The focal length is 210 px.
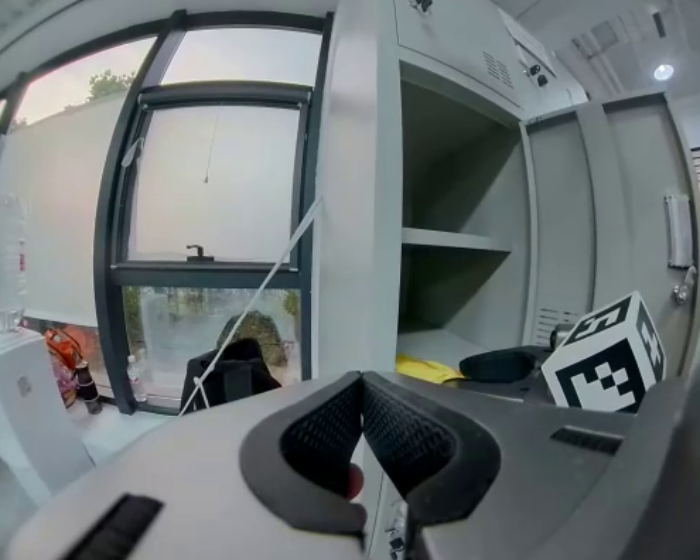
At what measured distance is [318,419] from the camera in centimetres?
7.5

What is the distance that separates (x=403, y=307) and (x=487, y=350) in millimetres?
318

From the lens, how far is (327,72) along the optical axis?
71.0 cm

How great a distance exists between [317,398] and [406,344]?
14.66 inches

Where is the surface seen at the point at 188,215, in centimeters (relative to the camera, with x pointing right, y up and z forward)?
(-67.2, 26.0, 74.5)

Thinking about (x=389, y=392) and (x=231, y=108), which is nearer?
(x=389, y=392)

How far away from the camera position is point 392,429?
0.08 metres

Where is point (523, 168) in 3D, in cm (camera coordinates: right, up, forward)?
(29.7, 18.7, 27.4)

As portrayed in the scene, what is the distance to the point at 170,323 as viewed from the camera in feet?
2.70

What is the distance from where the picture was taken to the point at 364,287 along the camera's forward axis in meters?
0.22

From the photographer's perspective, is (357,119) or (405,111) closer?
(357,119)

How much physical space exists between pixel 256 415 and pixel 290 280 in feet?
2.61

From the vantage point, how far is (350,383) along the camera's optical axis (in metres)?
0.10

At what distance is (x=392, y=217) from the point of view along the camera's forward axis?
0.640 ft

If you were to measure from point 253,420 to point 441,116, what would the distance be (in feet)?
1.45

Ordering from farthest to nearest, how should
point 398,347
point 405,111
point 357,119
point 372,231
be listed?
point 398,347, point 405,111, point 357,119, point 372,231

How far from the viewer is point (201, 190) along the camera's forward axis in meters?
0.74

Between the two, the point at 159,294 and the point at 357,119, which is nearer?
the point at 357,119

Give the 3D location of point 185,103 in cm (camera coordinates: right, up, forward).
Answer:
(-75.3, 78.5, 64.7)

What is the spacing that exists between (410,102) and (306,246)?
62.2 cm

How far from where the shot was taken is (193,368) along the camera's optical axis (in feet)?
1.81

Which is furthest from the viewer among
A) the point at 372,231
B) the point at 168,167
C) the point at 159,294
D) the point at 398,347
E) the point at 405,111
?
the point at 159,294

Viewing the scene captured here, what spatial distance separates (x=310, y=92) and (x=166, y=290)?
44.10 inches
